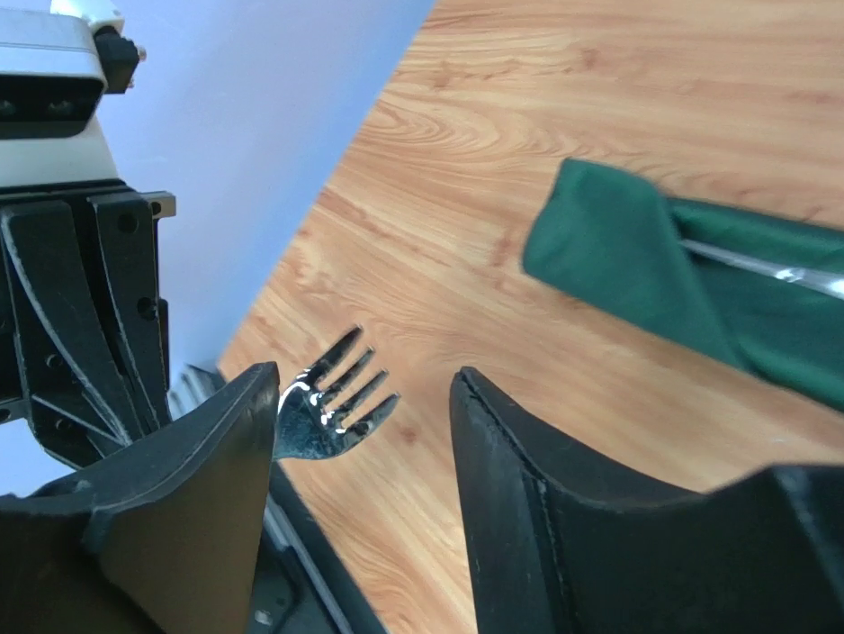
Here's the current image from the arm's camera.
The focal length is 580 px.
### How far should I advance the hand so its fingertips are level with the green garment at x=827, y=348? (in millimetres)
approx. 82 mm

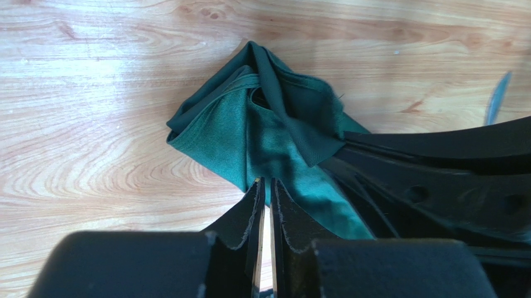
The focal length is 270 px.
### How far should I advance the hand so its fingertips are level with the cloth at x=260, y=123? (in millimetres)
approx. 45 mm

